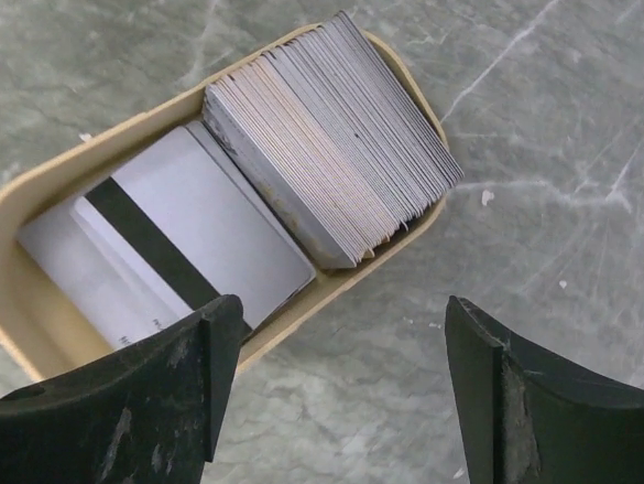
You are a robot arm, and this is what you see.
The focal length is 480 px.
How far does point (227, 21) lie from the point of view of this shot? Its depth is about 24 centimetres.
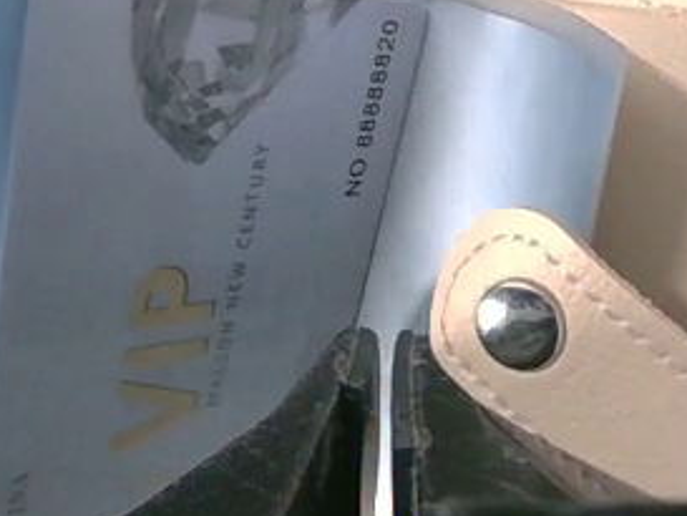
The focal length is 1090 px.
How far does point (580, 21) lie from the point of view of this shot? Its depth is about 13 centimetres.
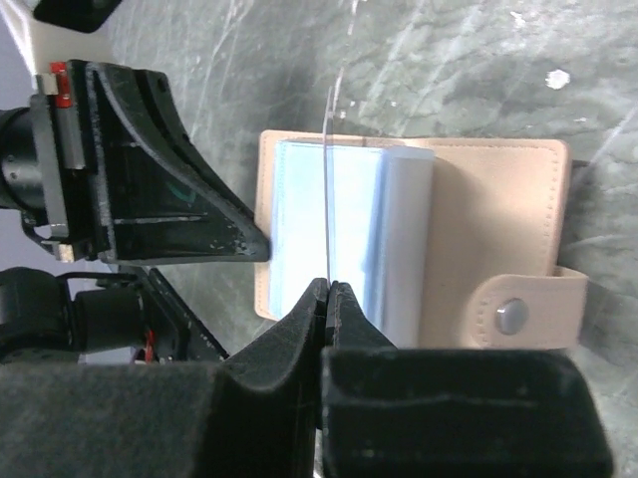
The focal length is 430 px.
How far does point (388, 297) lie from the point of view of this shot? Its depth is about 18 centimetres.
